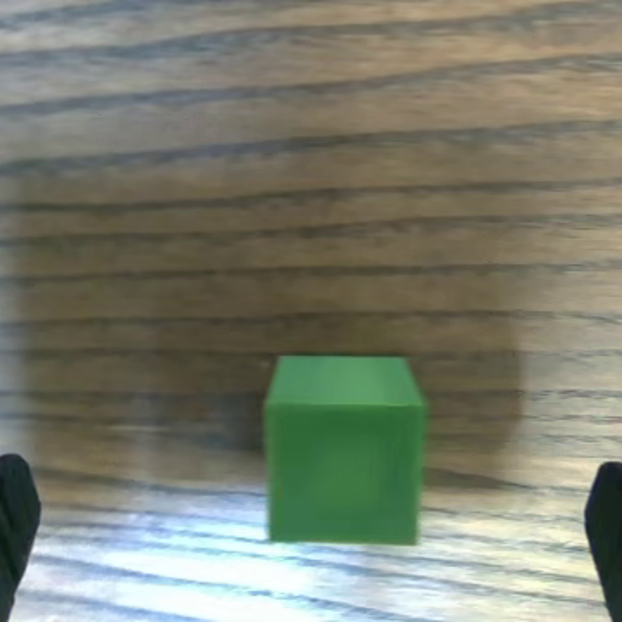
[request] What is the distance that the fingertips are from the green cube?
[reply] The separation between the fingertips and the green cube measures 1.1cm.
